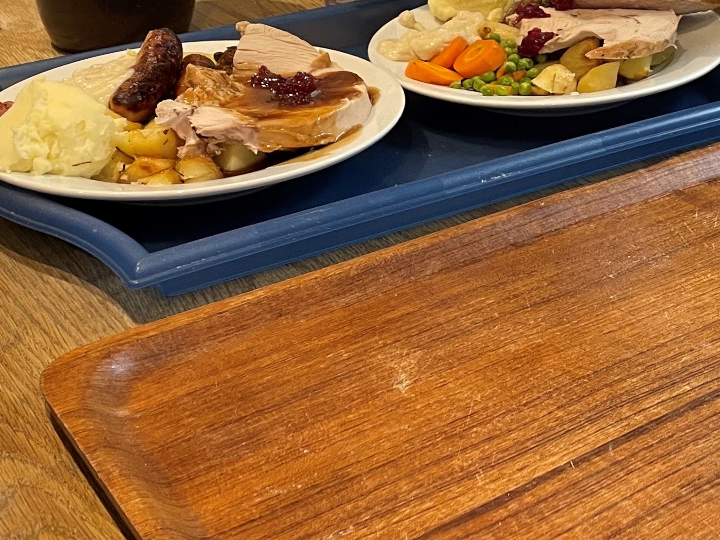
Input: Which has the lower depth value, the sliced roast turkey at pixel (608, 30) or point (643, 316)?
(1) the sliced roast turkey at pixel (608, 30)
(2) point (643, 316)
Output: 2
Input: The white round plate at pixel (214, 187): less than 200 centimeters from camera?
(1) Yes
(2) No
Output: 1
Input: I need to know: is point (149, 114) nearer the camera than point (76, 505) is?
(1) Yes
(2) No
Output: 2
Input: Estimate the distance between the camera and point (593, 225).
(1) 1017 centimeters
(2) 219 centimeters
(3) 102 centimeters
(4) 472 centimeters
Output: 3
